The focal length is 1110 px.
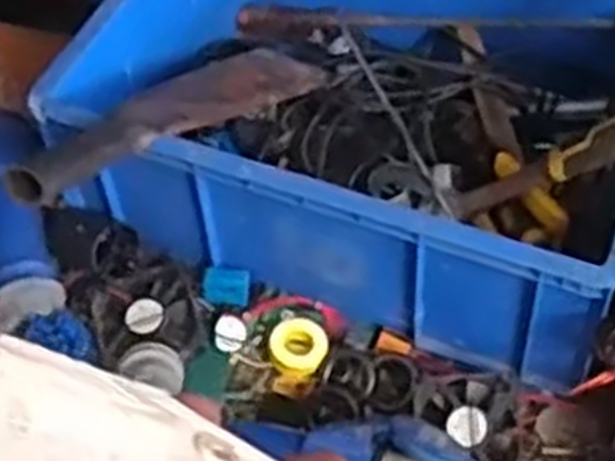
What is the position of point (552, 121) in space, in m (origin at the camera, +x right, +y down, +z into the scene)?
(0.230, -0.102, 1.029)

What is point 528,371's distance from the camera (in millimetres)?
911

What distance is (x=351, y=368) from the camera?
2.964 feet

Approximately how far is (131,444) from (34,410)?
0.069 feet

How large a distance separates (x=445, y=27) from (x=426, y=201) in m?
0.215

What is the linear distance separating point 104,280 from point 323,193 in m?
0.223

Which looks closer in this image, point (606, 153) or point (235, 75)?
point (606, 153)

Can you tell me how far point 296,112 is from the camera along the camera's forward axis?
1.003m

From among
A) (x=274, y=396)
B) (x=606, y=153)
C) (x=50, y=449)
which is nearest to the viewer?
(x=50, y=449)

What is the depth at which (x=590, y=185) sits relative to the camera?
93.2 cm

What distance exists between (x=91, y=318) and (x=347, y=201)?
25.0 cm

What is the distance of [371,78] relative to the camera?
1010 mm

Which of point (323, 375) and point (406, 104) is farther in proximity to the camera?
point (406, 104)

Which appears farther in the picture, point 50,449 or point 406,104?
point 406,104

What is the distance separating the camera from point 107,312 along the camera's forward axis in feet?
3.062

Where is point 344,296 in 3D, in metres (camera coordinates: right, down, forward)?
(0.031, 0.056, 0.941)

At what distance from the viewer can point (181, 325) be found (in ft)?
3.033

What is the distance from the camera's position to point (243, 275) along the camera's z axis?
3.100 feet

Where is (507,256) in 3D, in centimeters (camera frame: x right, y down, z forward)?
(14.4, 1.9, 79.4)

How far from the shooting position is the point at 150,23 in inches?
39.54

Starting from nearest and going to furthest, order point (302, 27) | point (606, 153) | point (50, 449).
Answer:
point (50, 449), point (606, 153), point (302, 27)

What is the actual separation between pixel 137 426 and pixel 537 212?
28.36 inches

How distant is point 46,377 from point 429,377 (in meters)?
0.687
